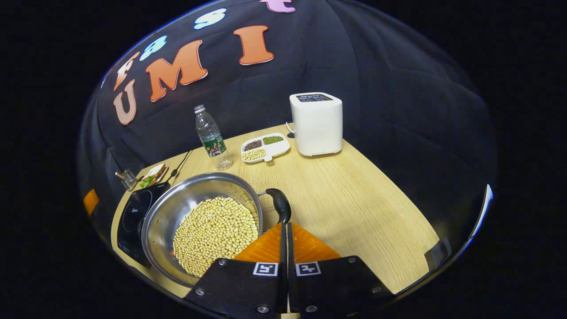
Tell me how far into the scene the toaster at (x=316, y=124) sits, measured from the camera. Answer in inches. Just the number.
11.9
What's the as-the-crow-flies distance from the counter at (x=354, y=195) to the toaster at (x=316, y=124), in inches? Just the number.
7.5
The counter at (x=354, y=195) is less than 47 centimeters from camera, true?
Yes.
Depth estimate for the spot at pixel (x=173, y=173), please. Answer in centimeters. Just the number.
38.8
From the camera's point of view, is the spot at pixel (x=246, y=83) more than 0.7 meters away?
No.
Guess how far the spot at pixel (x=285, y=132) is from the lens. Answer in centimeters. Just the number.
53.0
